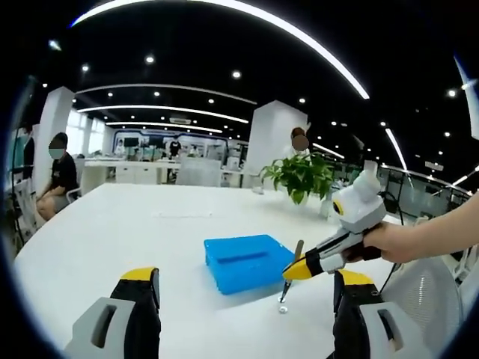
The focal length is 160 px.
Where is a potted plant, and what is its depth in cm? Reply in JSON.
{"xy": [300, 176], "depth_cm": 69.7}
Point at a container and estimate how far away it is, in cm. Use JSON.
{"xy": [243, 261], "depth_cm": 34.5}
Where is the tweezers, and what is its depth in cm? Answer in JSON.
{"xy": [297, 255], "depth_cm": 22.7}
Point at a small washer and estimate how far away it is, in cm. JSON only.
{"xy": [283, 307], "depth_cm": 21.8}
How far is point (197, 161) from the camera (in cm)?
159.3
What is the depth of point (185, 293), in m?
0.219
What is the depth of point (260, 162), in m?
3.487
